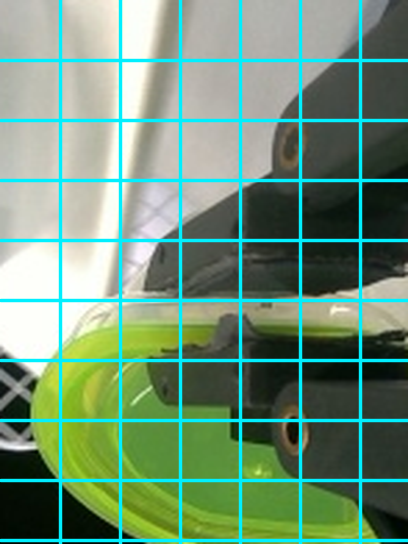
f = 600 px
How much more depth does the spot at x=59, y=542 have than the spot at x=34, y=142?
Looks like 869 mm.
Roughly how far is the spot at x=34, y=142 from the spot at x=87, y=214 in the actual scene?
Just about 39 mm.
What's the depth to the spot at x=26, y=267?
Somewhere near 290 mm.
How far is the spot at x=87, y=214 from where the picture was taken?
Estimated at 235 mm.
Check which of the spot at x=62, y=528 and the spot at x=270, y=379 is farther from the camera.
It's the spot at x=62, y=528.
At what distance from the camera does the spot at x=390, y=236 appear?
84 mm.
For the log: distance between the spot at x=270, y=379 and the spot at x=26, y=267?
231 mm
